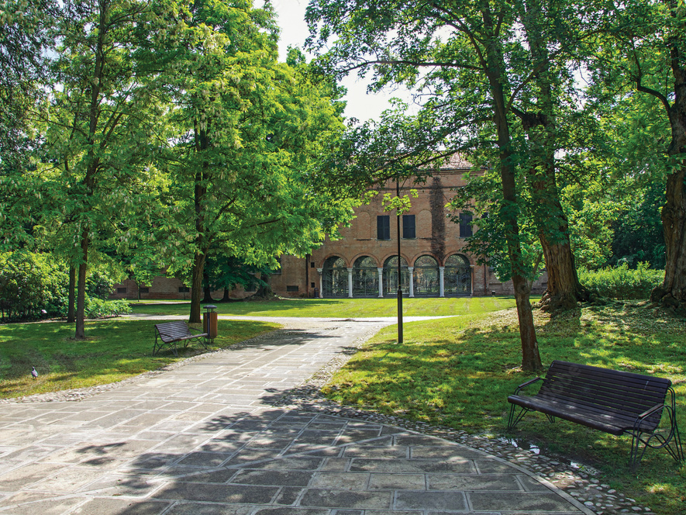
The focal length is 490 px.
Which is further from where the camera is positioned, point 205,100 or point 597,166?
point 205,100

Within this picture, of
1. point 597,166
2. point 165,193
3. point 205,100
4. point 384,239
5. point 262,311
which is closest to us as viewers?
point 597,166

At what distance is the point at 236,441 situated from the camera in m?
5.36

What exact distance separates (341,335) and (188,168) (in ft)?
22.3

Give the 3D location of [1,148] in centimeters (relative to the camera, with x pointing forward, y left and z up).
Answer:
(1175, 805, 257)

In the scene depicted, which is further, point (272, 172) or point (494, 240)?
point (272, 172)

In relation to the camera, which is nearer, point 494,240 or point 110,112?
point 494,240

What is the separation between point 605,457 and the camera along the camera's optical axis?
474 centimetres

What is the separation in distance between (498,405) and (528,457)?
6.30ft

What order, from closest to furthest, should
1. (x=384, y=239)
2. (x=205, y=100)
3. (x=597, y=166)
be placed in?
(x=597, y=166) < (x=205, y=100) < (x=384, y=239)

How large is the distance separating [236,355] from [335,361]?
253 centimetres

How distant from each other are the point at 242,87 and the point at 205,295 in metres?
23.9

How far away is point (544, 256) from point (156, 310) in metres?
20.5

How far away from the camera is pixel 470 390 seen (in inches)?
297

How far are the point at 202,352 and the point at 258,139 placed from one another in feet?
21.8

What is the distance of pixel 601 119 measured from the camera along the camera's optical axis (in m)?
11.2

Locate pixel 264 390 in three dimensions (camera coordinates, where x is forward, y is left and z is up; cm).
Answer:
(789, 126, -214)

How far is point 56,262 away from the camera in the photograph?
17.8 meters

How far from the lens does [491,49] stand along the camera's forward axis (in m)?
7.95

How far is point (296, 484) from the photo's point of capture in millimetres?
4216

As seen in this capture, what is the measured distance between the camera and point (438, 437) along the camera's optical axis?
17.9ft

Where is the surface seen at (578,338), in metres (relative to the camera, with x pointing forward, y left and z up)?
(11.85, -5.81, -1.99)

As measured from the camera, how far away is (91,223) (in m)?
11.9
